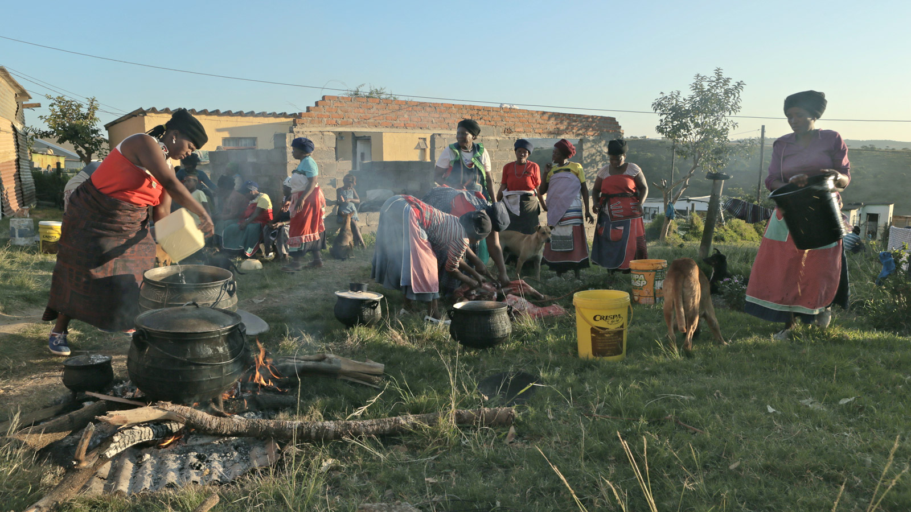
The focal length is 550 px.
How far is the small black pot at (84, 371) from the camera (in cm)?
338.5
